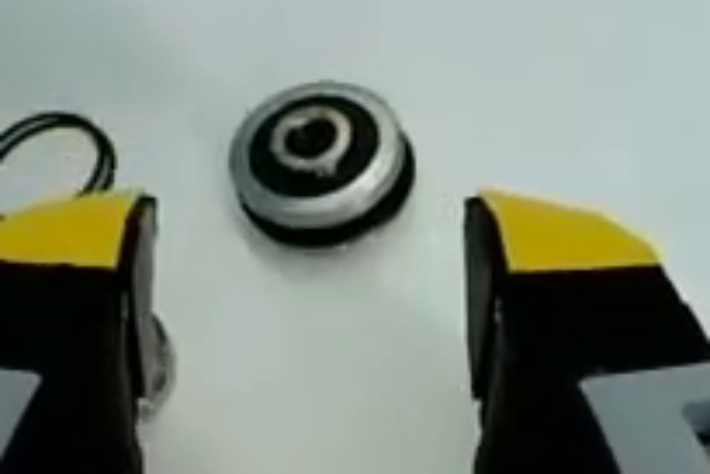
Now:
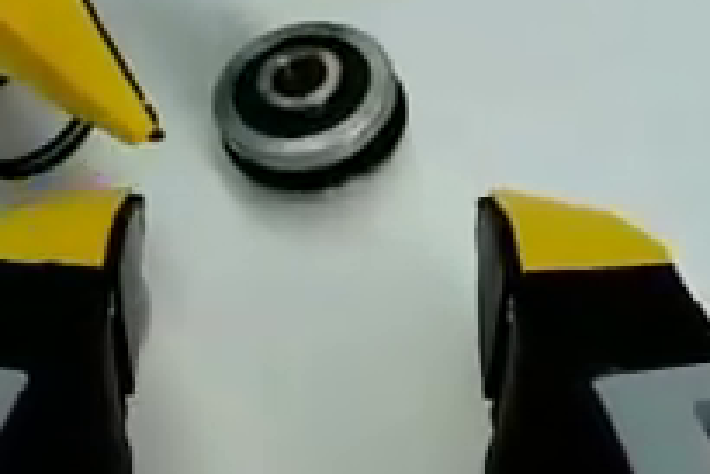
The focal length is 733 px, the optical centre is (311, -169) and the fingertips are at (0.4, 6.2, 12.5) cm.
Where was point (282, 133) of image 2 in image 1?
[296, 192]
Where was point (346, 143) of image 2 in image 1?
[357, 201]
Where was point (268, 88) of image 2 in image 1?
[281, 149]
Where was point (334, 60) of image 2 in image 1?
[343, 121]
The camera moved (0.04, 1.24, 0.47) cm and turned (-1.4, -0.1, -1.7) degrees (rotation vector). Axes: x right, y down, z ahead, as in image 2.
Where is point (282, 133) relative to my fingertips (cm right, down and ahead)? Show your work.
Match in image 1: (296, 192)
Lens distortion: too large to triangulate
Depth ~ 14.7 cm
Right of the camera ~ -0.6 cm
Down from the camera ~ 6.4 cm
From the fingertips = (right, down, depth) - fingertips = (-0.6, 6.4, 14.7) - (0.4, 6.2, 12.5) = (-1.0, 0.2, 2.2) cm
Would closing now pinch that exact spot? no
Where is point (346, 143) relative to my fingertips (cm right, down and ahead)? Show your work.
Match in image 1: (357, 201)
Lens distortion: too large to triangulate
Depth ~ 14.4 cm
Right of the camera ~ 0.7 cm
Down from the camera ~ 6.6 cm
From the fingertips = (right, down, depth) - fingertips = (0.7, 6.6, 14.4) - (0.4, 6.2, 12.5) = (0.3, 0.4, 1.9) cm
Would closing now pinch that exact spot? no
